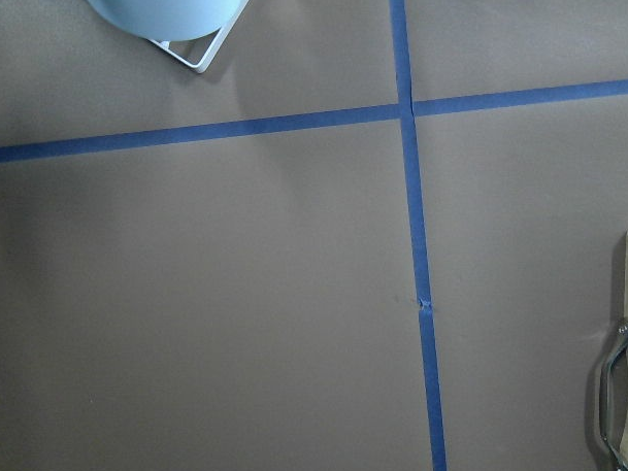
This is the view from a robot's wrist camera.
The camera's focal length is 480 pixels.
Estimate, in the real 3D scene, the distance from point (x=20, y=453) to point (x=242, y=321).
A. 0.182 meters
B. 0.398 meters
A
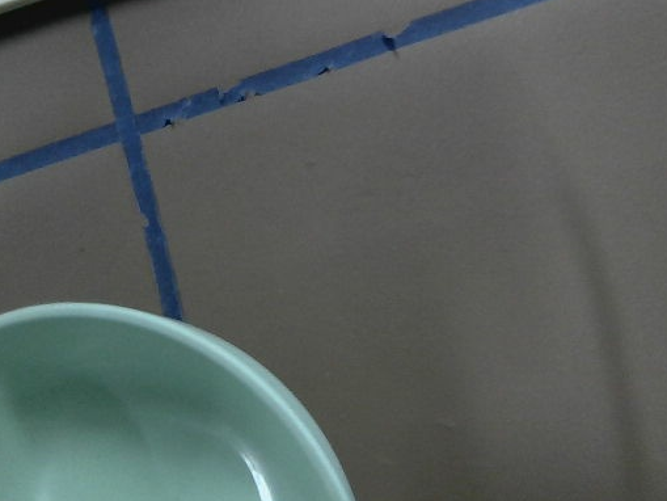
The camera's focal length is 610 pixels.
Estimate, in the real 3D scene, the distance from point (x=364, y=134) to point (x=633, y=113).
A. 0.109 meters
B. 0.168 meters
A
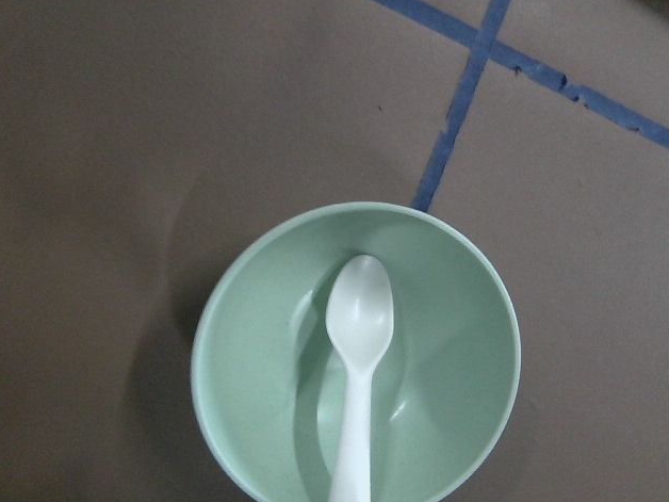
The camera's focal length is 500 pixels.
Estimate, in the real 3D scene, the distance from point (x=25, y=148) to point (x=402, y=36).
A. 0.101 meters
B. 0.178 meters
B
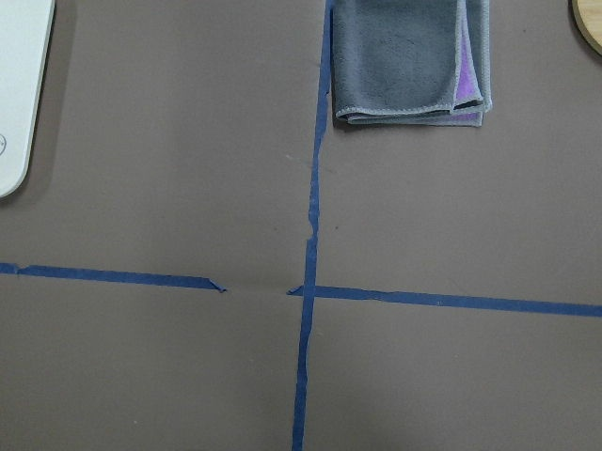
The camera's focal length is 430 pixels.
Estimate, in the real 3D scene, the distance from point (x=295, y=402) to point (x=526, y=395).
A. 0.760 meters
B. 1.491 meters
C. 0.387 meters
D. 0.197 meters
D
